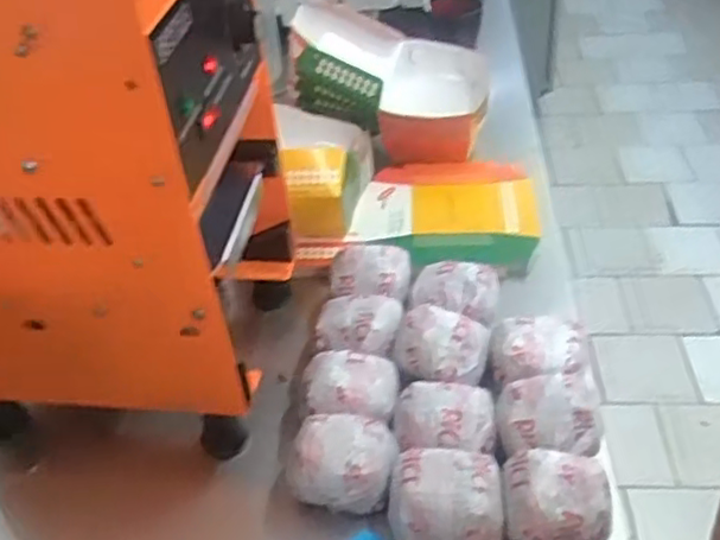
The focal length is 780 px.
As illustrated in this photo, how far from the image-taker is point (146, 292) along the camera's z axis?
54.1 centimetres

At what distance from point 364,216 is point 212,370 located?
0.32 m

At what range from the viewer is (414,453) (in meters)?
0.60

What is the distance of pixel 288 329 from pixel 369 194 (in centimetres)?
18.8

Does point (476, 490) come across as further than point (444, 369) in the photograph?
No

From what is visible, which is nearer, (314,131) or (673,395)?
(314,131)

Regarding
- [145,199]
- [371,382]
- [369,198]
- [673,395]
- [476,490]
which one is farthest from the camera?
[673,395]

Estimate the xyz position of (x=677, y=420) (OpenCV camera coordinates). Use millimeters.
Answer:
(676, 319, 1681)

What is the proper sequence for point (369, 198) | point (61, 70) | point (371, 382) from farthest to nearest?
point (369, 198) → point (371, 382) → point (61, 70)

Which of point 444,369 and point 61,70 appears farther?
point 444,369

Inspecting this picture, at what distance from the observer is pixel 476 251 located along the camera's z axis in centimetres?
79.7

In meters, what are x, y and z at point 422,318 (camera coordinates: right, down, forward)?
(0.055, 0.042, 0.689)

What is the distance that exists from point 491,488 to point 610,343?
4.390ft

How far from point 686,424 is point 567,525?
4.133 ft

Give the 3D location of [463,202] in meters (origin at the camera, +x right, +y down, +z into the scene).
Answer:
(0.117, -0.077, 0.883)

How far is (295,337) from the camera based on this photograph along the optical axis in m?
0.80

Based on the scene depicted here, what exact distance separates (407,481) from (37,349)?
0.976 ft

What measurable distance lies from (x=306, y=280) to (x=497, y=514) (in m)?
0.34

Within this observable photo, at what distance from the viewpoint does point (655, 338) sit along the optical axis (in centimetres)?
182.7

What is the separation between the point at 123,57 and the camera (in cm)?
42.0

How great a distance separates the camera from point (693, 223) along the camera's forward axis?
220.7cm

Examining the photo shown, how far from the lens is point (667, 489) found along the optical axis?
60.84 inches

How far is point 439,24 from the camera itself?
1.02 meters
